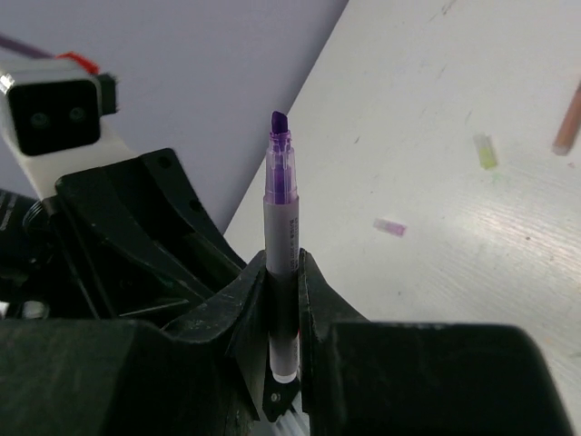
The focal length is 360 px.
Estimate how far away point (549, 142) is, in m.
0.34
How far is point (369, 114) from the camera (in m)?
0.54
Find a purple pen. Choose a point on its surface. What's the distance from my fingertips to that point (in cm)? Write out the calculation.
Where the fingertips would meet: pixel (284, 260), depth ~ 14.9 cm
Purple pen: pixel (281, 197), depth ~ 10.6 cm
Forward = object depth - fingertip depth = 10.6 - 14.9 = -4.3 cm
Right of the fingertips ~ 0.1 cm
Down from the fingertips ~ -2.4 cm
Straight-line distance = sqrt(forward**2 + right**2 + down**2) = sqrt((-4.3)**2 + 0.1**2 + (-2.4)**2) = 4.9 cm
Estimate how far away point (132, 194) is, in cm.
18.9
